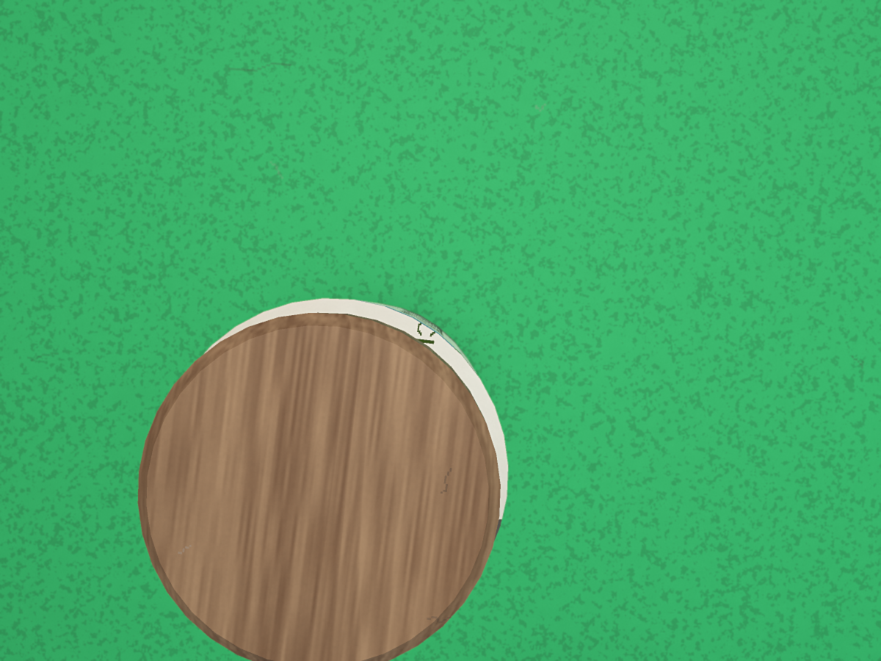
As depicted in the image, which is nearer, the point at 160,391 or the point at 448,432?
the point at 448,432

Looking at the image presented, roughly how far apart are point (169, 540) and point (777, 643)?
187 millimetres

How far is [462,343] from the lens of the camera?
0.854 feet

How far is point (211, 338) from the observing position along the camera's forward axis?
26.0cm

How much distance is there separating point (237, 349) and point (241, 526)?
0.028 m

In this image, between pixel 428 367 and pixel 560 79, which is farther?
pixel 560 79

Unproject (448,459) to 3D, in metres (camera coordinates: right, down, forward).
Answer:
(0.001, 0.020, 0.148)

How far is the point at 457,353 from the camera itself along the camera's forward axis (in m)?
0.167

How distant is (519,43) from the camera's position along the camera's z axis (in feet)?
0.849

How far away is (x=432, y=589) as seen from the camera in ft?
0.486

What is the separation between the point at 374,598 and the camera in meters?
0.148

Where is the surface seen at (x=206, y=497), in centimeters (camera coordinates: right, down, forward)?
(-3.7, 2.6, 14.8)

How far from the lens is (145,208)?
0.851 feet

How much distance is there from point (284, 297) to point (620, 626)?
0.131m

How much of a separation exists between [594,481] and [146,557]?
12.7cm

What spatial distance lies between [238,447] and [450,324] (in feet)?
0.392

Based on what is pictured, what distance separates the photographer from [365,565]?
148 mm

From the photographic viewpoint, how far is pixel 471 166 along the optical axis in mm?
259

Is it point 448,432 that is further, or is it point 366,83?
point 366,83

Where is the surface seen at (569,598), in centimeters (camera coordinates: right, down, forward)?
(3.6, 7.5, 26.2)

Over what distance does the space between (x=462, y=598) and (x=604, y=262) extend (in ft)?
0.437
